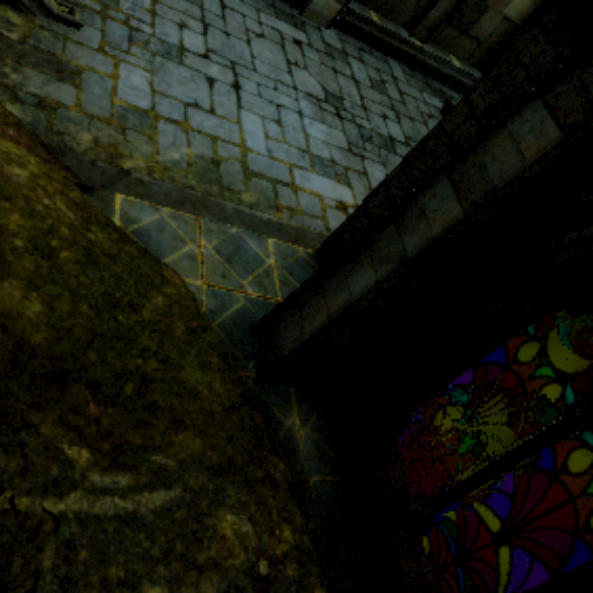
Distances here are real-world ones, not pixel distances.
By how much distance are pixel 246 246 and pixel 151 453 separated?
3.34 m

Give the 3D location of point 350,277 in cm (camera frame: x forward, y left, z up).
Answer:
(689, -56, 24)

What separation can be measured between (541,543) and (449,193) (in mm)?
5054

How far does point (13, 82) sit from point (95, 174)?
5.48ft

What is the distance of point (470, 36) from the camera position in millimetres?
16951

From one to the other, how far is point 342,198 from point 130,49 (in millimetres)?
4191

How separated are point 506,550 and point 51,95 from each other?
7917 mm

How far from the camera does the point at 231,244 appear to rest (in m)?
8.56

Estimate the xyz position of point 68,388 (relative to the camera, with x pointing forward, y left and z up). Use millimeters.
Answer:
(5754, 1820, -671)

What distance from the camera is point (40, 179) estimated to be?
278 inches

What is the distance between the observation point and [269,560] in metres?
6.13

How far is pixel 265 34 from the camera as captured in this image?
13.0m

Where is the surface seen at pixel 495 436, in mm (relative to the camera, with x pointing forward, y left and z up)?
(9559, -2719, -1801)

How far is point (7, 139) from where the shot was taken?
7.20 meters

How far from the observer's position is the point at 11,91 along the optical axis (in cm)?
825

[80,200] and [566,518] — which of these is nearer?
[80,200]

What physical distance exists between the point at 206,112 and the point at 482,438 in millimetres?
6247

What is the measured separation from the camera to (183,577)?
18.5ft

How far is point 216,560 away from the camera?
5.87 meters
